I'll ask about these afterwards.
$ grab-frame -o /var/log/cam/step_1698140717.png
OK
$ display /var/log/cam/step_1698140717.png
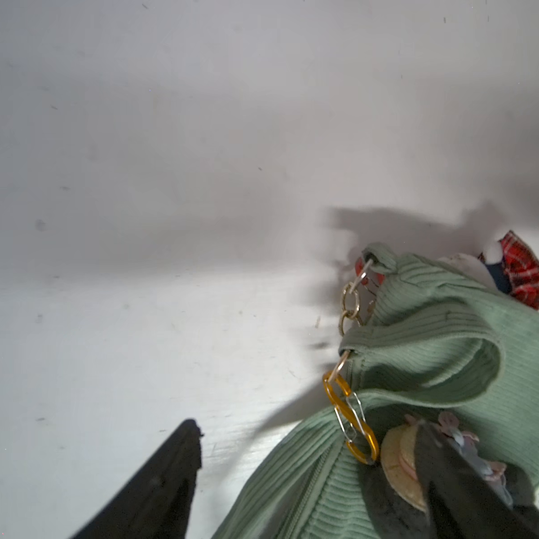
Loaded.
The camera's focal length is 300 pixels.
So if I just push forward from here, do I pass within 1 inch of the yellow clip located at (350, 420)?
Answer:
nope
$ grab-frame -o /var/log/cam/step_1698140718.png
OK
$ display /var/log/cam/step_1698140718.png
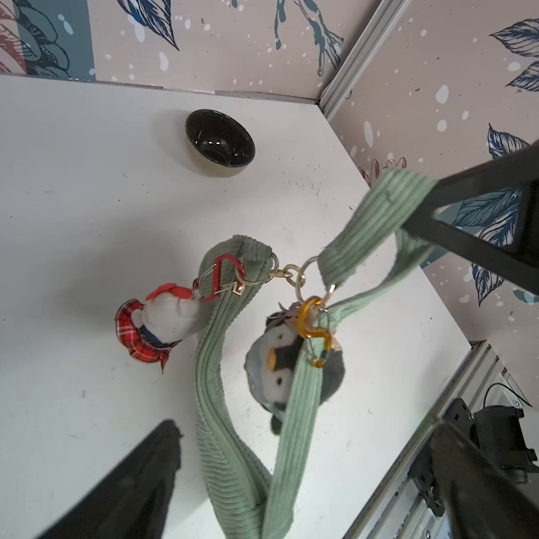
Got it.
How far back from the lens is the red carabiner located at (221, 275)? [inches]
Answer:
8.8
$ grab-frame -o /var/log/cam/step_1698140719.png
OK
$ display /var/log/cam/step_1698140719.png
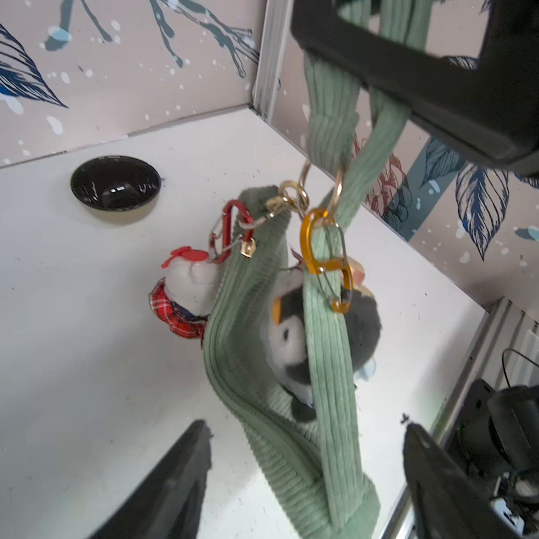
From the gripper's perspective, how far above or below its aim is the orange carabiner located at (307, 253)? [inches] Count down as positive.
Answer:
-1.6
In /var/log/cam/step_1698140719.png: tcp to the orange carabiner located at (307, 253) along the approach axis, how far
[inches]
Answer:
1.5
